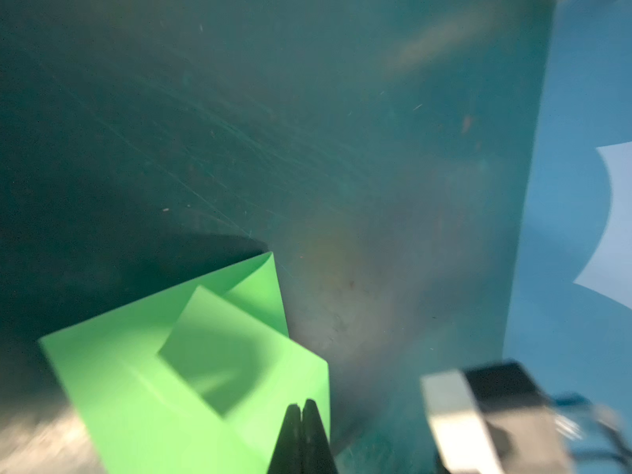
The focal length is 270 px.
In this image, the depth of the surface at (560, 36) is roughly 0.47 m.
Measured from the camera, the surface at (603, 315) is 0.45 m away.
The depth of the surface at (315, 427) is 0.08 m.
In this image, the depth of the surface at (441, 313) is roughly 0.31 m.
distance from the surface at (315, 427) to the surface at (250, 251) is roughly 0.08 m
